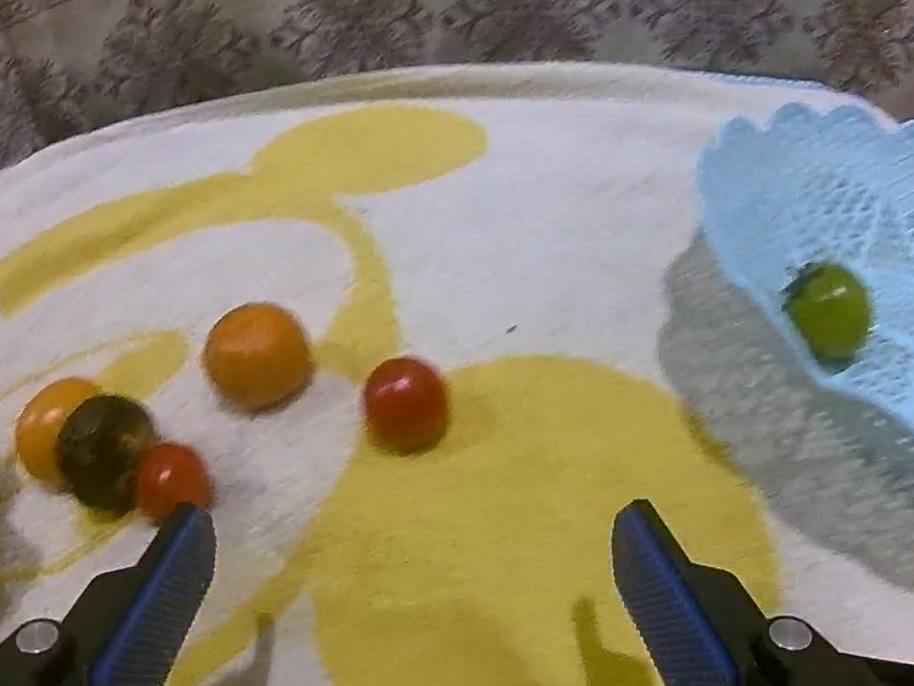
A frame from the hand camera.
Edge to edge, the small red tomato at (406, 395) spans 2.6 cm.
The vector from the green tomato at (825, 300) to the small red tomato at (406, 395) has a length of 14.6 cm.
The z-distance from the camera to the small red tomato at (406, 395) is 19.3 cm.
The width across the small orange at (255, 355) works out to 3.9 cm.
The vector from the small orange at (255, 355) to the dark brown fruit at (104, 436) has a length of 6.0 cm.
